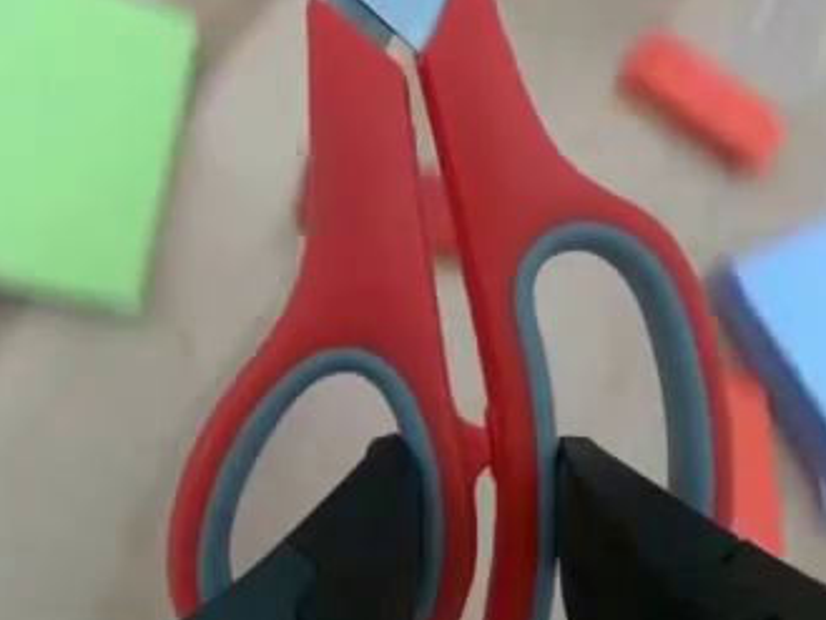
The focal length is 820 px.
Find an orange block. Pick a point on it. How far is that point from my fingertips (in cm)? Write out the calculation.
Where the fingertips would meet: pixel (477, 471), depth ≈ 10.9 cm
Orange block: pixel (674, 79), depth ≈ 23.0 cm
Forward = object depth − fingertip depth = 23.0 − 10.9 = 12.1 cm
Right of the fingertips ≈ 6.8 cm
Down from the fingertips ≈ -9.1 cm
Total distance = √(forward² + right² + down²) = √(12.1² + 6.8² + (-9.1)²) = 16.6 cm
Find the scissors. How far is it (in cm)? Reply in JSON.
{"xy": [533, 212], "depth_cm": 10.3}
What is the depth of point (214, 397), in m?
0.178
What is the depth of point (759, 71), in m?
0.248
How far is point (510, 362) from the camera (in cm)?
10.1
